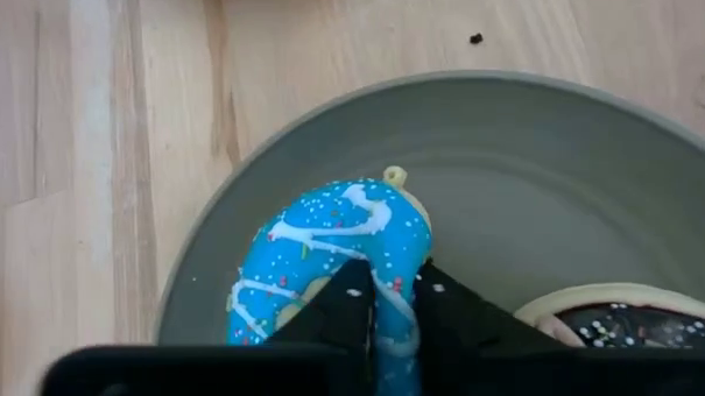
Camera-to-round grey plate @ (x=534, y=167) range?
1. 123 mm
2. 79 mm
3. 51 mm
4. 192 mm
1
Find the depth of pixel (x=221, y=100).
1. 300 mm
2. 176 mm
2
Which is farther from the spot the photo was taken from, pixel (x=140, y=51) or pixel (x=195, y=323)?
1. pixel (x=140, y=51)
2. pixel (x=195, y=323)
1
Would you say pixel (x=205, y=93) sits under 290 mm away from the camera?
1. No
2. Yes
2
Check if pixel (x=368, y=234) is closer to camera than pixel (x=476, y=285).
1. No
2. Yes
2
